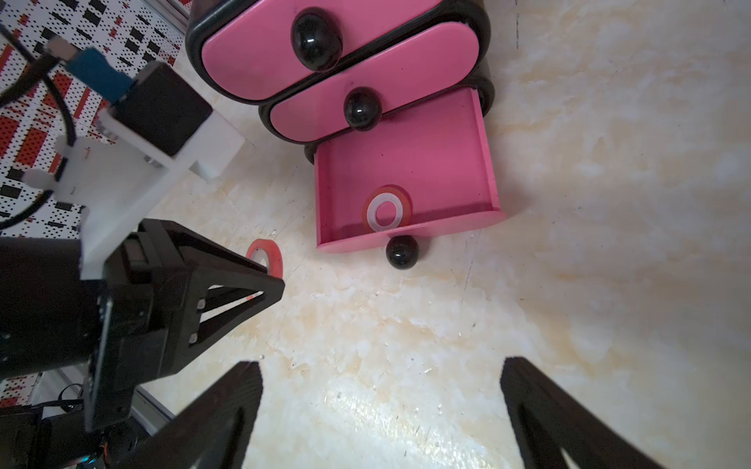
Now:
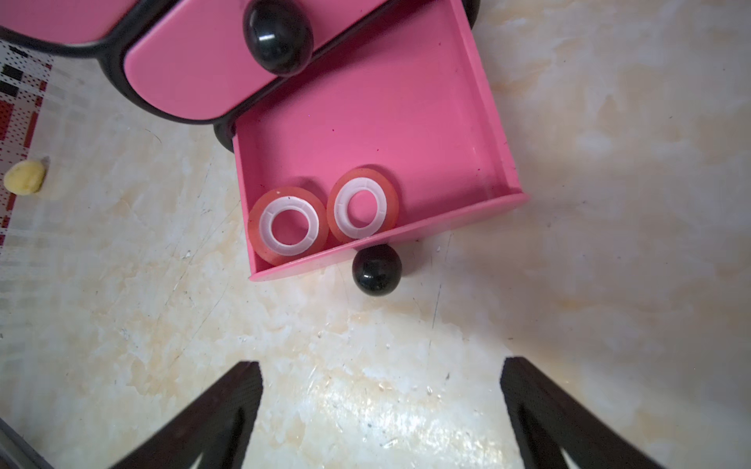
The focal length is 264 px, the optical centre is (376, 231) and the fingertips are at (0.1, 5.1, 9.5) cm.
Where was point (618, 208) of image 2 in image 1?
[602, 212]
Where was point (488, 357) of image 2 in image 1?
[504, 312]
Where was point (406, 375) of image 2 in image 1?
[442, 323]
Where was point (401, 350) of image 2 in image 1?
[439, 306]
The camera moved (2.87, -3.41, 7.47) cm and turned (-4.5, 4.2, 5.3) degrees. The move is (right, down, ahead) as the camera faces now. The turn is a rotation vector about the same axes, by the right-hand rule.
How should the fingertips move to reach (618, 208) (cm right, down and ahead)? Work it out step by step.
Same point in image 1: (602, 212)
Lens distortion: small
Without the rotation = (602, 212) rotated by (4.5, -4.2, -5.3) degrees = (569, 174)
Disparity in x = 569 - 618 = -49 px
Pixels from centre = 569 - 376 = 193 px
Depth = (focal length · move right - pixels from centre · move ahead) / disparity = (264 · 2.87 - 193 · 7.47) / (-49) = (757.68 - 1441.71) / (-49) = -684.03 / (-49) = 14.0 cm
Right of the camera = (x - centre x) · depth / focal length = (618 - 376) · 14.0 / 264 = 12.8 cm
Down from the camera = (y - centre y) · depth / focal length = (208 - 231) · 14.0 / 264 = -1.2 cm
Offset = (right, down, depth) - fingertips = (12.8, -1.2, 14.0) - (0.1, 5.1, 9.5) = (12.7, -6.3, 4.5) cm
Would closing now pinch that exact spot? no
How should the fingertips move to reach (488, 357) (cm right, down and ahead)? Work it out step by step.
Same point in image 1: (504, 312)
Lens distortion: small
Without the rotation = (504, 312) rotated by (4.5, -4.2, -5.3) degrees = (484, 277)
Disparity in y = 277 - 357 = -80 px
Pixels from centre = 277 - 231 = 46 px
Depth = (focal length · move down - pixels from centre · move ahead) / disparity = (264 · (-3.41) - 46 · 7.47) / (-80) = (-900.24 - 343.62) / (-80) = -1243.86 / (-80) = 15.5 cm
Right of the camera ≈ 6.6 cm
Down from the camera ≈ 6.9 cm
Offset = (right, down, depth) - fingertips = (6.6, 6.9, 15.5) - (0.1, 5.1, 9.5) = (6.5, 1.8, 6.0) cm
Would closing now pinch that exact spot? no
